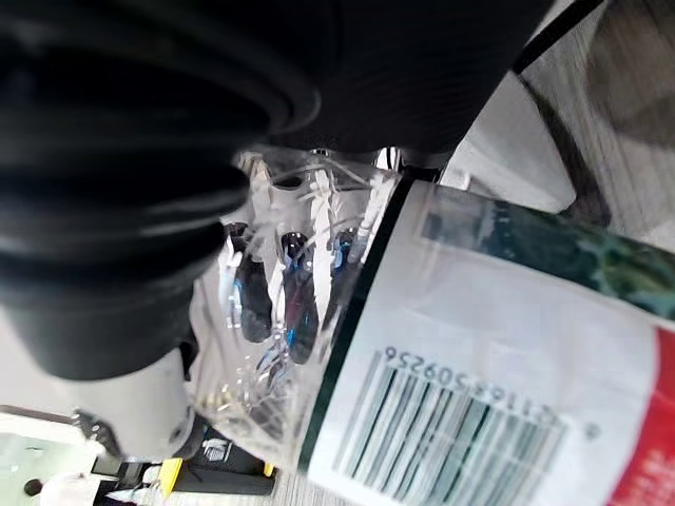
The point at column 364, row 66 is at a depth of 5 centimetres.
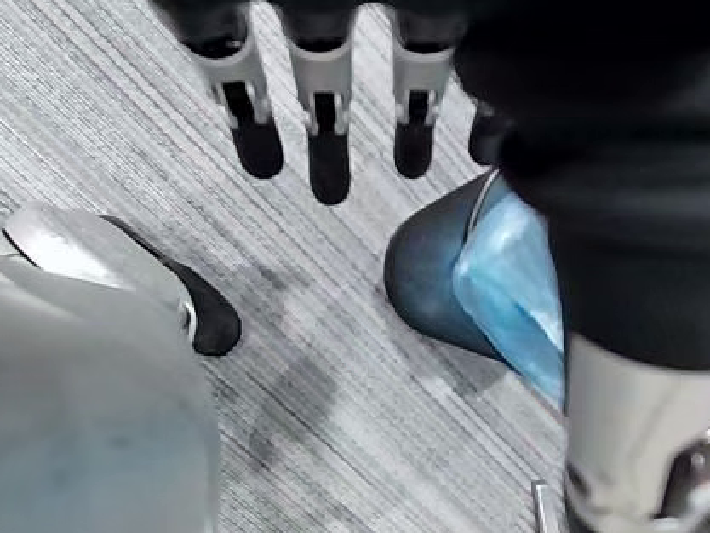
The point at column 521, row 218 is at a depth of 34 centimetres.
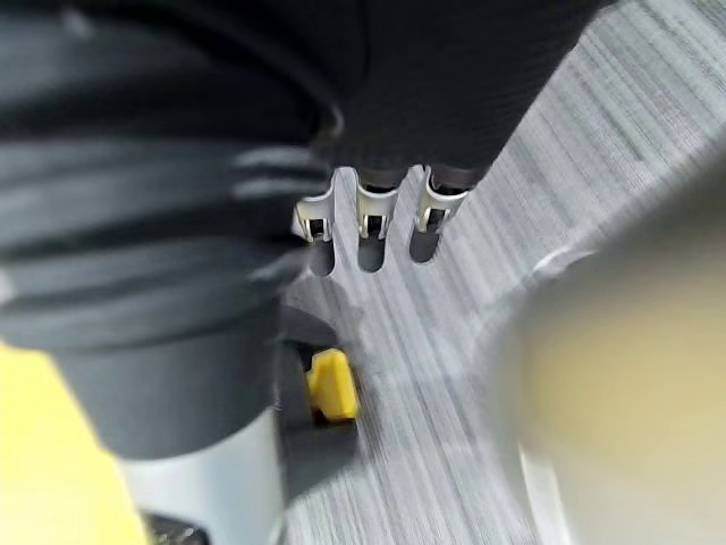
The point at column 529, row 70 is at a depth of 6 centimetres.
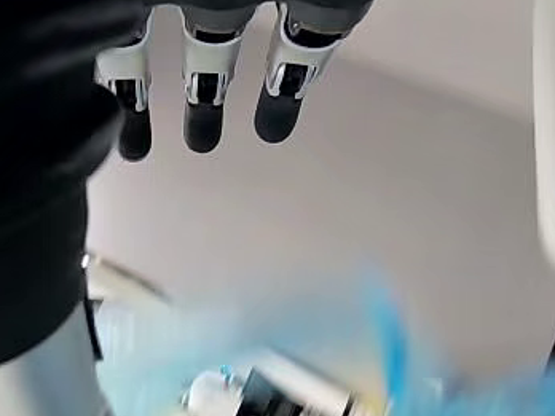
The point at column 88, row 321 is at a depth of 8 centimetres.
